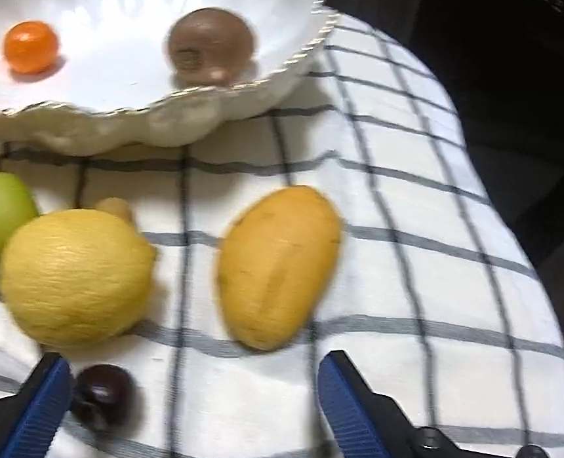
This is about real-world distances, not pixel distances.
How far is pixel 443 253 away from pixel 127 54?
27.2cm

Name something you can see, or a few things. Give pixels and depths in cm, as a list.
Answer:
- plum [103, 395]: 12.3 cm

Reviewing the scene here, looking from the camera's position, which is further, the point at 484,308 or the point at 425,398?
the point at 484,308

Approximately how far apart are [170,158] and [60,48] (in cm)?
17.5

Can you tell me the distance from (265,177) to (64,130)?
11.5 cm

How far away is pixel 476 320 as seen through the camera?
7.81 inches

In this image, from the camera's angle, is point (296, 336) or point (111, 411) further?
point (296, 336)

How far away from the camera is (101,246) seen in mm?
132

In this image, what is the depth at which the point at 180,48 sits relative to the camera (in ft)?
0.768

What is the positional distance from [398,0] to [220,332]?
2.898 ft

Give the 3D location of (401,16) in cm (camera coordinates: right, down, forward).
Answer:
(29.7, -48.2, 81.8)

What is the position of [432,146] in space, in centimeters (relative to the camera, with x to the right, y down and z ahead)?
(11.3, -6.0, 28.2)

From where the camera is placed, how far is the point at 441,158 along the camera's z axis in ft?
0.904

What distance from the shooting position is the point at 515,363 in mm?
186

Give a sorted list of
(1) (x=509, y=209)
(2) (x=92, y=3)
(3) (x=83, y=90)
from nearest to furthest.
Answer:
1. (3) (x=83, y=90)
2. (2) (x=92, y=3)
3. (1) (x=509, y=209)

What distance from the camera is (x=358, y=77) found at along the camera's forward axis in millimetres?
323

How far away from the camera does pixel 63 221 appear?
132 mm

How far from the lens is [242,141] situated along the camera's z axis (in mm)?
249
